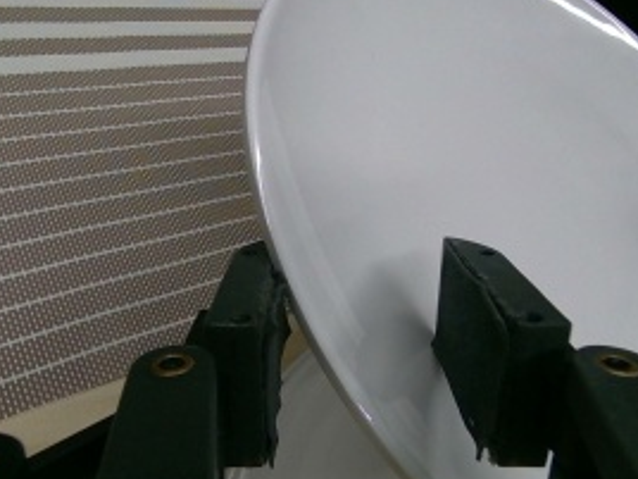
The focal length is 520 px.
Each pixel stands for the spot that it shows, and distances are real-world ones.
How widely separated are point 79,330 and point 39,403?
2.9 centimetres

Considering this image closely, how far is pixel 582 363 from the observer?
0.069 meters

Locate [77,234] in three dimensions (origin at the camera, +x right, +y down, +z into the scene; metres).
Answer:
(-0.098, -0.002, 0.210)

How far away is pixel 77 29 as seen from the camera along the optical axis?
0.874 feet

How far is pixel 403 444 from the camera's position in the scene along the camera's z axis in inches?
3.20

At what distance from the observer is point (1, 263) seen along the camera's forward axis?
0.192 metres

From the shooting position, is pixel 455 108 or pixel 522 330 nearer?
pixel 522 330

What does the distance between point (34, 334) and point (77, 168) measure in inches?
3.07

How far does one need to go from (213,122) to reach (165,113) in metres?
0.024

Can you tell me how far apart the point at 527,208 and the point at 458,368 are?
78 millimetres

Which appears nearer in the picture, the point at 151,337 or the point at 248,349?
the point at 248,349

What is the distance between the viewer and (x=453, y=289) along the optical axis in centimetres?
9.3

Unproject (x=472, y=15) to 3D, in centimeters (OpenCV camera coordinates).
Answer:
(5.1, -7.3, 17.1)

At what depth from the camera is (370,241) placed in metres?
0.107

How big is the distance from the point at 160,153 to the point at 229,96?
0.194 ft

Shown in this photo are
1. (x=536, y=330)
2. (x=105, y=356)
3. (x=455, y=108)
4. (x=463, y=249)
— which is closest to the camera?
(x=536, y=330)

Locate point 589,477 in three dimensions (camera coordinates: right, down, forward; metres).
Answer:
(0.035, 0.031, 0.065)

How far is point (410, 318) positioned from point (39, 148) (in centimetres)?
19.4

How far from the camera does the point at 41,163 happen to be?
0.220 meters

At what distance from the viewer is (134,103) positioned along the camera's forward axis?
25.7cm

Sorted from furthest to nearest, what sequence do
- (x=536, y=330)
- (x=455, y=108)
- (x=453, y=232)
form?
(x=455, y=108)
(x=453, y=232)
(x=536, y=330)

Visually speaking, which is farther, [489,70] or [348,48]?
[489,70]

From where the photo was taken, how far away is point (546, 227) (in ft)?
0.494
